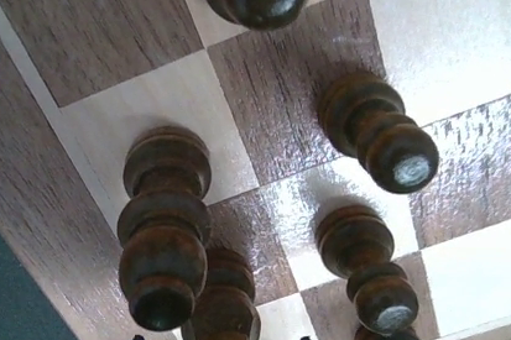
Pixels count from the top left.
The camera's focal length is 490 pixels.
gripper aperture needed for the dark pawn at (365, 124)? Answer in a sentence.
The real width of the dark pawn at (365, 124) is roughly 1.1 centimeters.

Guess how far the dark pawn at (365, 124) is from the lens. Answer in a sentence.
The range from the camera to the dark pawn at (365, 124) is 8.0 centimeters.

